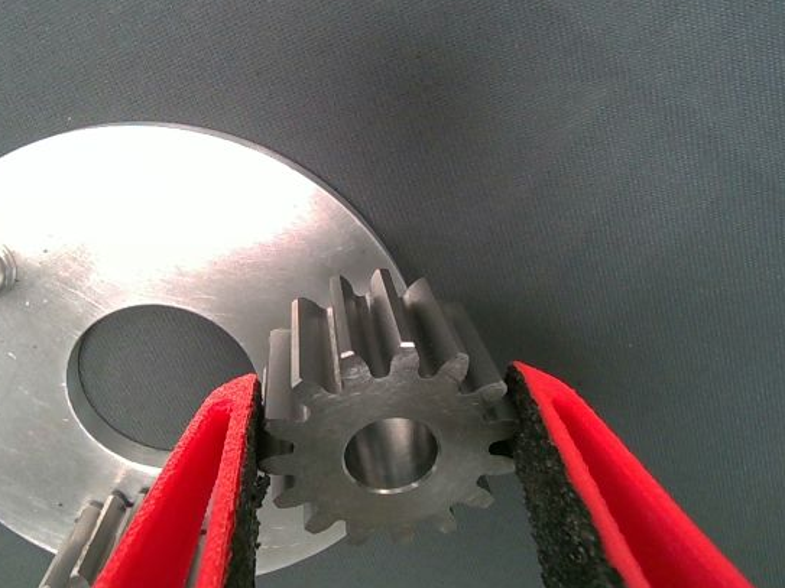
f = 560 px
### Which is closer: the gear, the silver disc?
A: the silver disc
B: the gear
B: the gear

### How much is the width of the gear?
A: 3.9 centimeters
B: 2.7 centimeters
A: 3.9 centimeters

